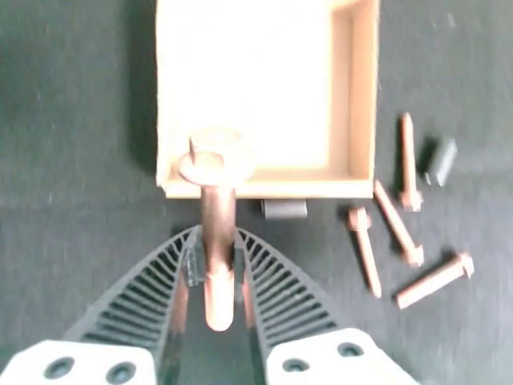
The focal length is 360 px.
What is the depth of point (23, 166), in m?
0.27
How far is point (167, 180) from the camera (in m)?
0.25
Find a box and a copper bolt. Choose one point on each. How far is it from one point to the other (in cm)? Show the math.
Box: pixel (280, 71), depth ≈ 28.3 cm
Copper bolt: pixel (462, 265), depth ≈ 30.7 cm
Offset in the image plane ≈ 21.8 cm
Depth offset = 30.7 − 28.3 = 2.4 cm
Distance = √(offset in the image plane² + depth offset²) = √(21.8² + 2.4²) = 21.9 cm
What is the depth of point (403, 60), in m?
0.30
